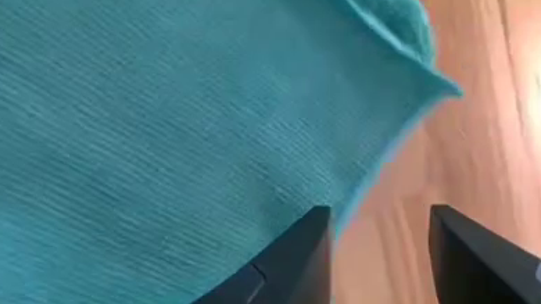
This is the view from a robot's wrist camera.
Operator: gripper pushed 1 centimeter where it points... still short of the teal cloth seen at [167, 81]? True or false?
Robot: True.
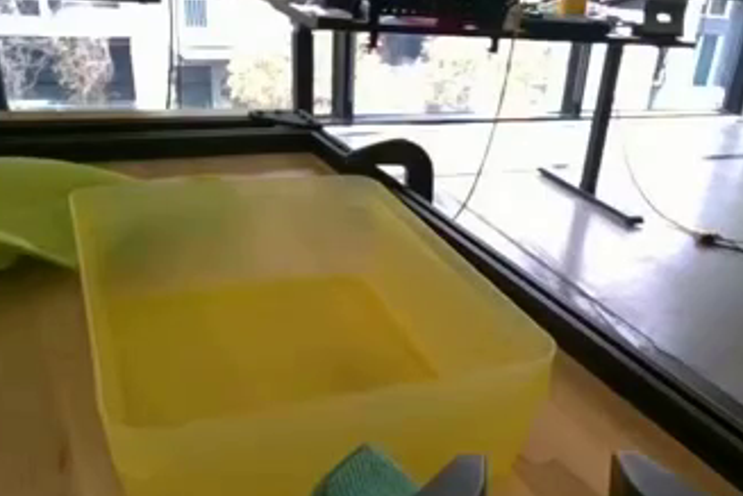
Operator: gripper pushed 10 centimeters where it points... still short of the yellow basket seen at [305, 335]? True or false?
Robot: True.
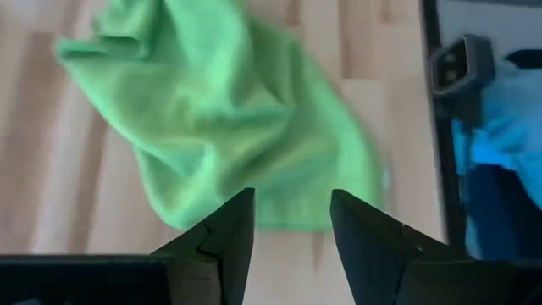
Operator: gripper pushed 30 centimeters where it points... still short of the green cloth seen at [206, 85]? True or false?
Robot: False.
